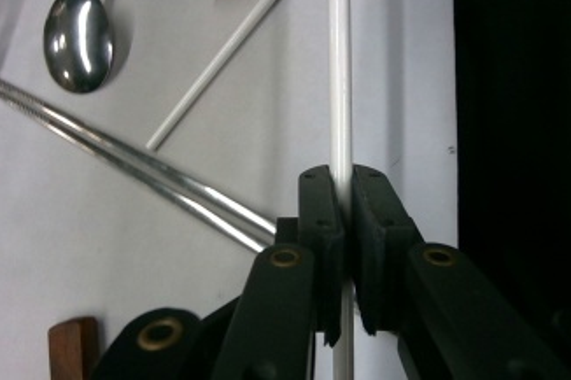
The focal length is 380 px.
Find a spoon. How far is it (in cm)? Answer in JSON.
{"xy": [77, 34], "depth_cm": 17.8}
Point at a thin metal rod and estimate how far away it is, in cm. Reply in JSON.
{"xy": [172, 121], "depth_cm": 17.0}
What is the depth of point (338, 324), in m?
0.079
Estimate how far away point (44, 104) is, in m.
0.182
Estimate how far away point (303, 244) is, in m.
0.078
